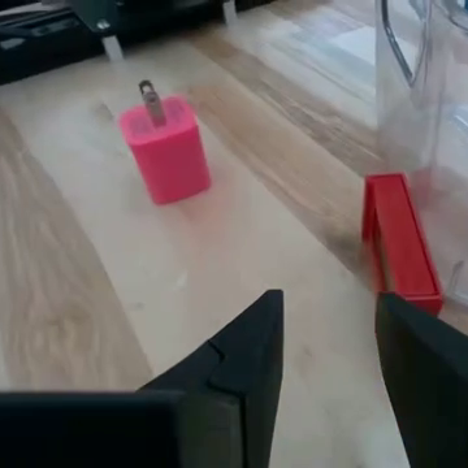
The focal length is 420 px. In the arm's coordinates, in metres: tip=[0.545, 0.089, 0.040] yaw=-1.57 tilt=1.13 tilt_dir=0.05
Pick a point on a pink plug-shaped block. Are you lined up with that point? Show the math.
Pink plug-shaped block: pixel (168, 146)
Going straight down, the gripper lands at: (335, 390)
Error right in the picture ≈ -0.070 m
Error up in the picture ≈ 0.104 m
Picture right, in the arm's axes = (cos(yaw), sin(yaw)) = (cos(-1.57), sin(-1.57)) = (0.001, -1.000)
Picture up, in the arm's axes = (-sin(yaw), cos(yaw)) = (1.000, 0.001)
Move = error right · picture right + error up · picture up = -0.070 · (0.001, -1.000) + 0.104 · (1.000, 0.001) = (0.104, 0.070) m
Target = tip + move = (0.545, 0.089) + (0.104, 0.070) = (0.649, 0.159) m
Length of the move = √(0.104² + 0.070²) = 0.125 m
Lined up (within 0.02 m)? 0.125 ≥ 0.02, so no
